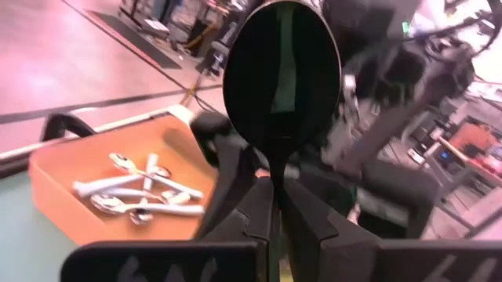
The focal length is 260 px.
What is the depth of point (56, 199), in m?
0.265
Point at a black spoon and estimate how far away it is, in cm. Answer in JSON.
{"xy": [283, 73], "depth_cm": 9.4}
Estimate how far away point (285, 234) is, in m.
0.092
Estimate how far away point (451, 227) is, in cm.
322.1
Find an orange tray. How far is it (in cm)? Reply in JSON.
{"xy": [74, 160], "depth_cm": 32.4}
